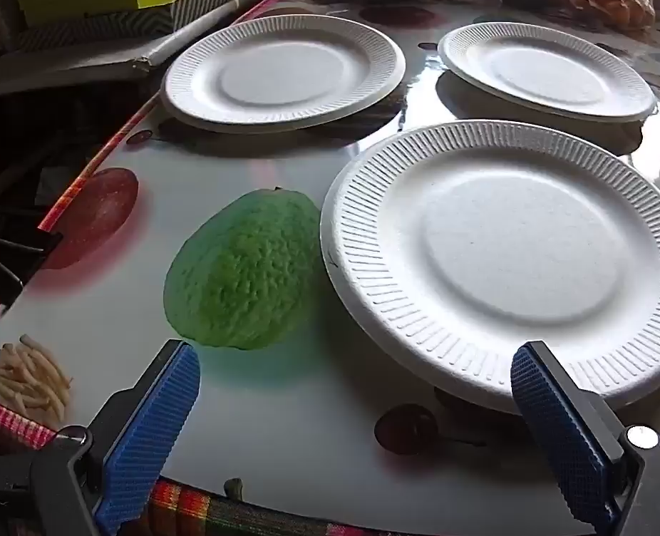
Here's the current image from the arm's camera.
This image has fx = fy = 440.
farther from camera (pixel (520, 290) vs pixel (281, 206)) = Pixel (281, 206)
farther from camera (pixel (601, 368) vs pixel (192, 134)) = Pixel (192, 134)
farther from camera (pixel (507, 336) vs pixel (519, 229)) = Pixel (519, 229)
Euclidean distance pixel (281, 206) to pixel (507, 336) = 119 mm
